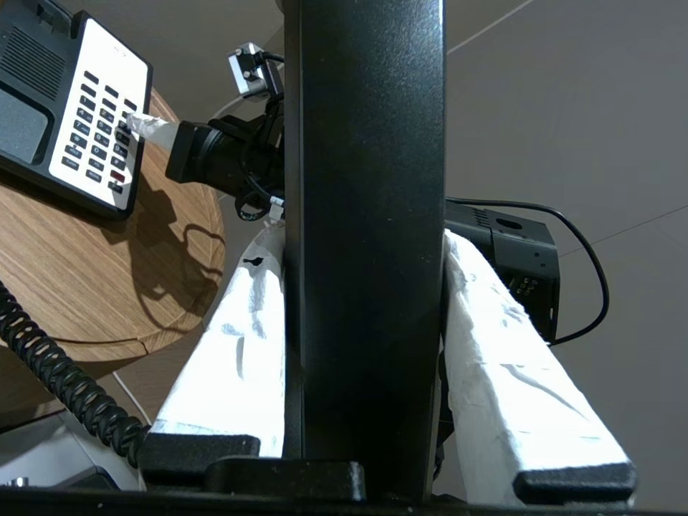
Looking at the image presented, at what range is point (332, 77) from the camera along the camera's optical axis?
104 millimetres

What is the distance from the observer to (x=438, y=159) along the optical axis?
11.1 cm

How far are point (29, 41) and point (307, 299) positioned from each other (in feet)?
1.433

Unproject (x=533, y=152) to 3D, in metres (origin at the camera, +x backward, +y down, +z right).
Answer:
(-0.983, -0.220, 0.396)

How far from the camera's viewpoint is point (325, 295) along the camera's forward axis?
109mm

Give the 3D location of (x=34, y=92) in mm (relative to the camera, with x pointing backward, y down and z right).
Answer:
(-380, -142, -264)

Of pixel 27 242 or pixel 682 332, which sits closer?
pixel 27 242

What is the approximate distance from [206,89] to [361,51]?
34.31 inches

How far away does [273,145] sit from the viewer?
38.8cm

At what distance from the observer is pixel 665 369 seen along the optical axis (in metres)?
0.800

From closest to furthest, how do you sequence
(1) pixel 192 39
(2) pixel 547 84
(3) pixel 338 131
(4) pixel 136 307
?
1. (3) pixel 338 131
2. (4) pixel 136 307
3. (1) pixel 192 39
4. (2) pixel 547 84

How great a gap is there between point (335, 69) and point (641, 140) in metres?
0.979

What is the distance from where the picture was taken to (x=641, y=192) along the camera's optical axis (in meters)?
0.872

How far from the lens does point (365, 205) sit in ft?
0.356

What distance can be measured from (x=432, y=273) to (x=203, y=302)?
43.1 centimetres

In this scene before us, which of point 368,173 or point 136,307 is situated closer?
point 368,173

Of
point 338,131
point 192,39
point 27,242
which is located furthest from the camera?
point 192,39

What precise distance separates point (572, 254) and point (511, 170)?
0.225 metres

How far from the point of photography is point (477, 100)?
1.067 m

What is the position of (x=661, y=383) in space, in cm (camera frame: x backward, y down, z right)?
(-79.9, 21.3, 53.6)

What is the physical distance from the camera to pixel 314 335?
0.110 meters

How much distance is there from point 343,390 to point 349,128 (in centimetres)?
6.2

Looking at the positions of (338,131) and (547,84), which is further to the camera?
(547,84)
